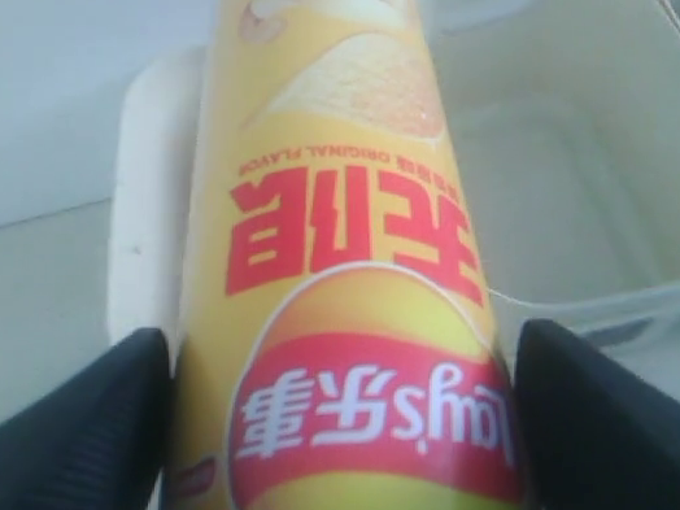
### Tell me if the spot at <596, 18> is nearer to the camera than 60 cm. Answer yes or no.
yes

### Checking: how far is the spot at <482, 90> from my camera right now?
The distance between the lens and the spot at <482, 90> is 0.547 m.

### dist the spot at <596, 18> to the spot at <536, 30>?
The segment joining the spot at <596, 18> and the spot at <536, 30> has a length of 0.054 m.

